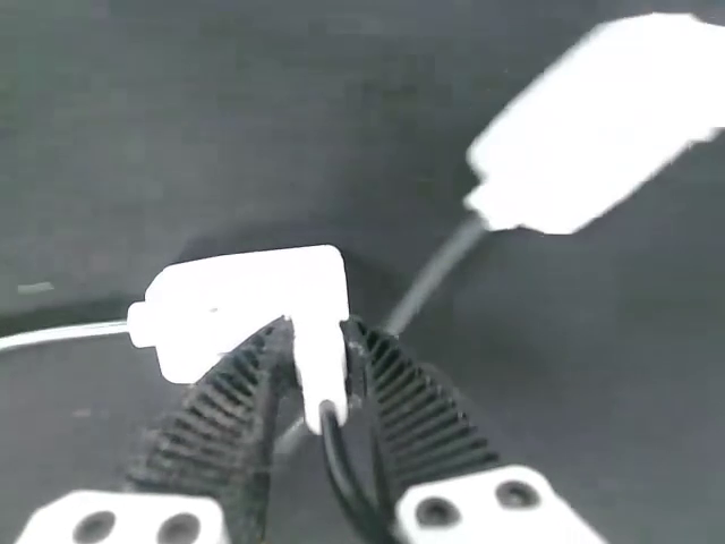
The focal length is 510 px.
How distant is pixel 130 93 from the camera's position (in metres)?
0.134

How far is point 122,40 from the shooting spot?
13.0 cm

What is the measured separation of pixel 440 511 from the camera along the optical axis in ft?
0.247

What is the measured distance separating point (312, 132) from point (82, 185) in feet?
0.210

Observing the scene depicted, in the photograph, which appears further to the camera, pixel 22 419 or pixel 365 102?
pixel 22 419

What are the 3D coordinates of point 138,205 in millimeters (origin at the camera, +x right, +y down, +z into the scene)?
(-60, -16, 143)

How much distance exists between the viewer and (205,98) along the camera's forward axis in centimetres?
13.5

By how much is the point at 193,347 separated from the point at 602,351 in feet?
0.435

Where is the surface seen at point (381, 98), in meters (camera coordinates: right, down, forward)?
(0.007, -0.045, 0.139)

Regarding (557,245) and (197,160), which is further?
(557,245)

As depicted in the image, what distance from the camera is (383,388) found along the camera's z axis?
0.100m

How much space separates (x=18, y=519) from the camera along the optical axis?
0.566 feet

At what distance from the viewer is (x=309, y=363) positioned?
11.4 cm

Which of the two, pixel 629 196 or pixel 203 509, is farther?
pixel 629 196

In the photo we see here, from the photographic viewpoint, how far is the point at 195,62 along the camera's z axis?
0.434 ft

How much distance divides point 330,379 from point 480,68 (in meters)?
0.090

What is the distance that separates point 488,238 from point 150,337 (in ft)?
0.334
